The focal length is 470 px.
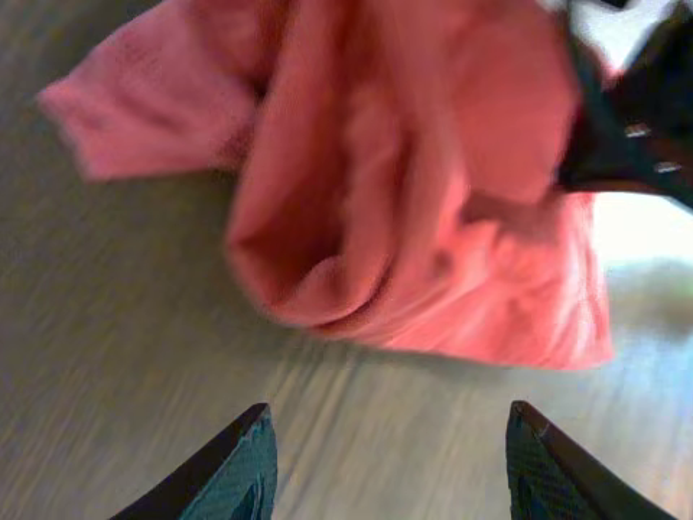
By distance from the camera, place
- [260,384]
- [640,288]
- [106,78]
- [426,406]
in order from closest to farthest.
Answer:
[106,78] → [260,384] → [426,406] → [640,288]

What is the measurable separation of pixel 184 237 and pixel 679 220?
1.058ft

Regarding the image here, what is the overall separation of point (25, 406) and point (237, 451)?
147mm

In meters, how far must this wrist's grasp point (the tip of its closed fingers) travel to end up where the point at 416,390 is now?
0.15

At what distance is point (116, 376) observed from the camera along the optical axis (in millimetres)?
191

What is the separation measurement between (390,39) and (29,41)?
5.15 inches

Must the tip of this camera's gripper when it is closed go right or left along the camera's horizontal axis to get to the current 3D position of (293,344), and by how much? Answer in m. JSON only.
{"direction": "left", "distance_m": 0.032}

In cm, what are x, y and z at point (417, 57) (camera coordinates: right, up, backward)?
(2.6, 7.4, -16.9)

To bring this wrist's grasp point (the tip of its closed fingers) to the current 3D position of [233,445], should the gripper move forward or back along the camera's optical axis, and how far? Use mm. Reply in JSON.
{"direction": "back", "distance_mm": 19}

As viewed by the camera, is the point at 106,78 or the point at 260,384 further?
the point at 260,384

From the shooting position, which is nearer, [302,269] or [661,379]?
[302,269]

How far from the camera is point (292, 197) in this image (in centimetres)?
17.9

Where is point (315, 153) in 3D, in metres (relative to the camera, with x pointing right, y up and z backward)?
(-0.011, 0.040, -0.178)

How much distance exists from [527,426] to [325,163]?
0.13m

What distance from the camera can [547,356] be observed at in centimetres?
22.7

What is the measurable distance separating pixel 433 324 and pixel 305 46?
0.12m

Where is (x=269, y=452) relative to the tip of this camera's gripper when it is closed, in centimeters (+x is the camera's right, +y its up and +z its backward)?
(-2.4, -0.4, 0.1)

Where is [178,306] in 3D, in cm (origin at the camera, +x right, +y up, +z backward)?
(-6.8, -1.9, -19.9)

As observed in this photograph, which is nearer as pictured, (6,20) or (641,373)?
(6,20)

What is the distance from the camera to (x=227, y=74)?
176 mm

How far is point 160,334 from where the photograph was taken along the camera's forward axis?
0.644 ft

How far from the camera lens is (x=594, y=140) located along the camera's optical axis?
7.89 inches

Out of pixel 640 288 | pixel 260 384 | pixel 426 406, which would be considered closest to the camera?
pixel 260 384

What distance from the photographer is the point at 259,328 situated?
0.21m

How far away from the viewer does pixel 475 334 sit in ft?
0.70

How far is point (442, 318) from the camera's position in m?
0.20

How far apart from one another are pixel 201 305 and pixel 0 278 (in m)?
0.07
